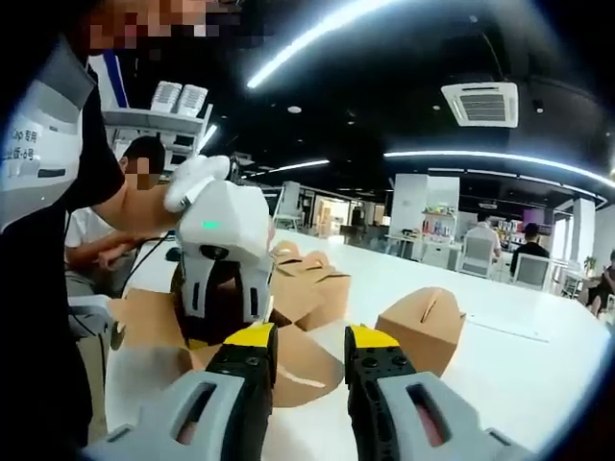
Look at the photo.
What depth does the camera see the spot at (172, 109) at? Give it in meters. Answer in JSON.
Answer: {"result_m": 1.573}
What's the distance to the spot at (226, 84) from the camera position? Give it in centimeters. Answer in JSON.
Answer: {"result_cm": 221.2}
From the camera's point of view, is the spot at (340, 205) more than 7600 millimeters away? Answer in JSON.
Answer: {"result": false}
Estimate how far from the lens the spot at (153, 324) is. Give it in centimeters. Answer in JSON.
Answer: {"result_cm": 11.1}
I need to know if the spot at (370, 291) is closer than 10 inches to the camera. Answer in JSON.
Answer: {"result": false}
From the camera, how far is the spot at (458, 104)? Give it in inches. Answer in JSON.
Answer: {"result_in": 57.8}
